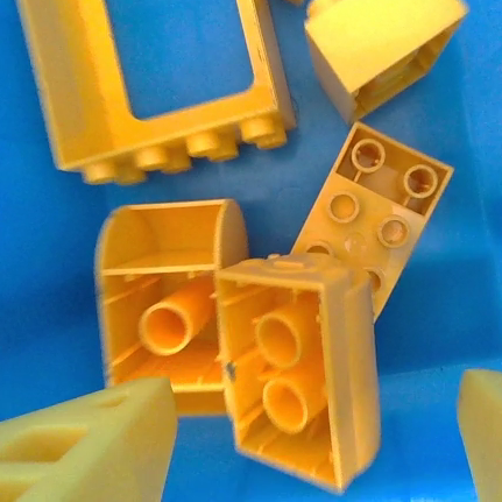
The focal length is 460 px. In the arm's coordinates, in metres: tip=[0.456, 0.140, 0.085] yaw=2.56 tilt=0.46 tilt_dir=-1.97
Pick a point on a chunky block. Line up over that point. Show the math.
Chunky block: at (386, 25)
Where the gripper would land: (317, 389)
Gap right in the picture: about 0.016 m
Gap up in the picture: about 0.079 m
Picture right, in the arm's axes = (cos(yaw), sin(yaw)) = (cos(2.56), sin(2.56)) = (-0.836, 0.549)
Picture up, in the arm's axes = (-sin(yaw), cos(yaw)) = (-0.549, -0.836)
Move = gap right * picture right + gap up * picture up = 0.016 * (-0.836, 0.549) + 0.079 * (-0.549, -0.836) = (-0.057, -0.057) m
Target = tip + move = (0.456, 0.140) + (-0.057, -0.057) = (0.399, 0.083) m
Distance to move = sqrt((-0.057)^2 + (-0.057)^2) = 0.081 m
Lined up before the move (within 0.02 m)? 0.081 >= 0.02, so no
